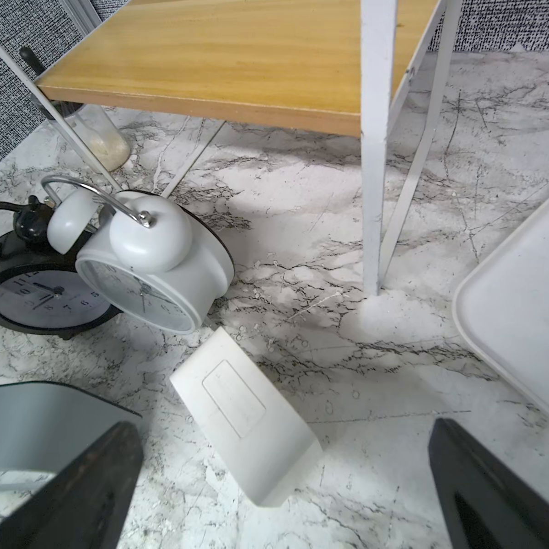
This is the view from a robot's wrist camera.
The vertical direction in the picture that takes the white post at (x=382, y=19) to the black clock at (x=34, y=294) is down.
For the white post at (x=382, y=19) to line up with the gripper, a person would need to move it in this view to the left.
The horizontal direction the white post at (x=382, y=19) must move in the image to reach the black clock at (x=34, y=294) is left.
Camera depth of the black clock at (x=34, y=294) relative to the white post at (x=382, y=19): farther.
